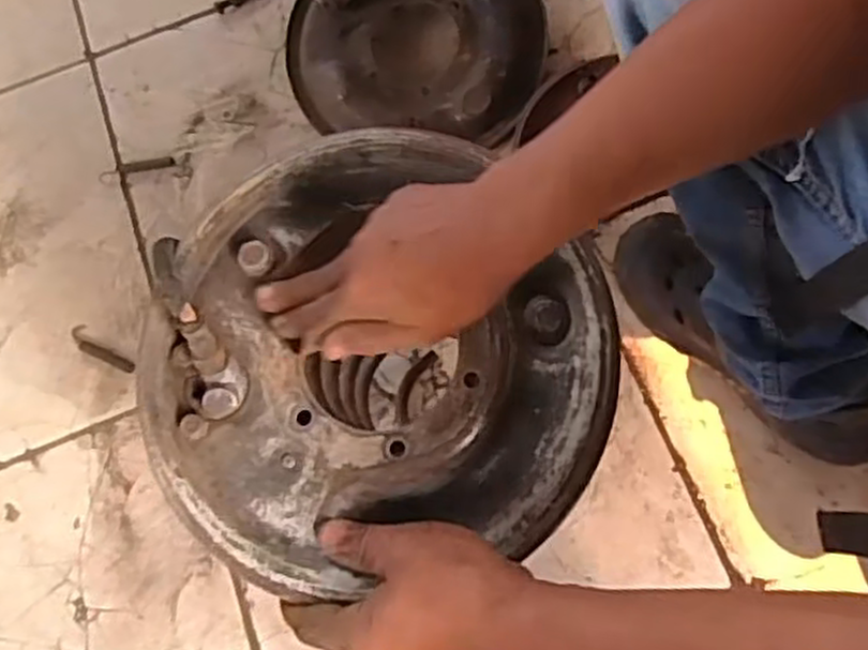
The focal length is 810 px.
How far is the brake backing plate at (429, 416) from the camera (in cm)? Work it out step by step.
Edges: (134, 367), (620, 367)
True size ≈ 28.2 cm
Apparent size = 620 - 134 = 486 px
Depth = focal length * true size / apparent size = 810 * 28.2 / 486 = 47.0 cm
